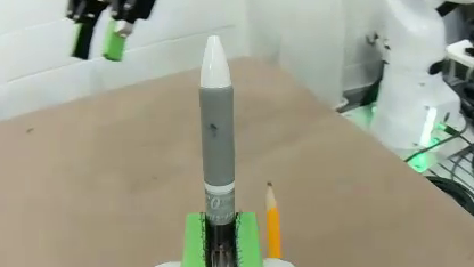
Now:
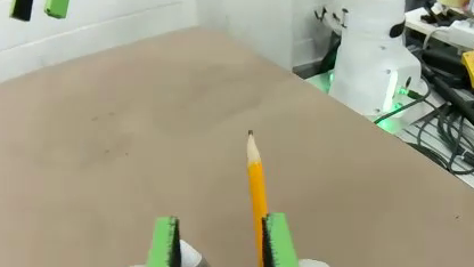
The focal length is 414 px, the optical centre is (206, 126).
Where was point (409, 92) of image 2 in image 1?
[446, 128]
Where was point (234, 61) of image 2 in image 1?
[278, 94]
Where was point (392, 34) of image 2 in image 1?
[431, 72]
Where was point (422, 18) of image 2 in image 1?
[465, 51]
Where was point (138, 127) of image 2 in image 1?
[185, 156]
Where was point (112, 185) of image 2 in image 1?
[157, 209]
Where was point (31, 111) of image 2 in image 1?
[86, 134]
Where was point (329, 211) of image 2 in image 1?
[352, 245]
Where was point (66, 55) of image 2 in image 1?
[121, 74]
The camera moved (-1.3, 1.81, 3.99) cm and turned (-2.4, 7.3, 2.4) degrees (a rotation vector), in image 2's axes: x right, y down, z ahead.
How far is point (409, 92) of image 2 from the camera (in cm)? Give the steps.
In image 1: (446, 128)
Lens distortion: too large to triangulate
Depth: about 67.2 cm
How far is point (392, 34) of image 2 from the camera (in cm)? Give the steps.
In image 1: (431, 72)
Lens distortion: too large to triangulate
Depth: about 62.9 cm
